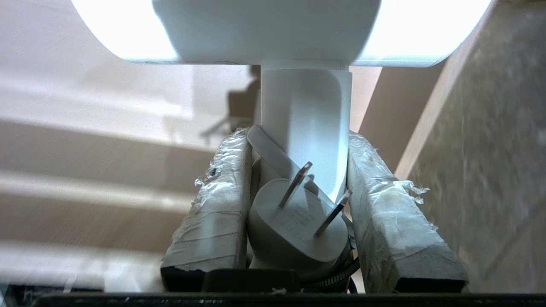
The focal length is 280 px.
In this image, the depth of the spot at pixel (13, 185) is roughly 28.2 cm.
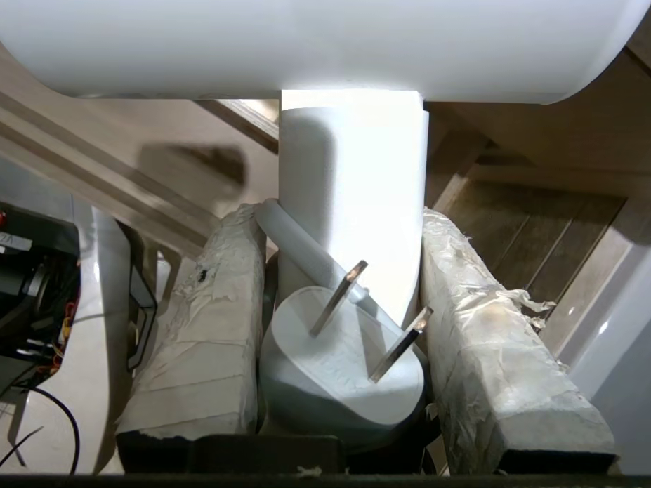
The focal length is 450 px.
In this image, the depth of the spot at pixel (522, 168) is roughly 67.1 cm.
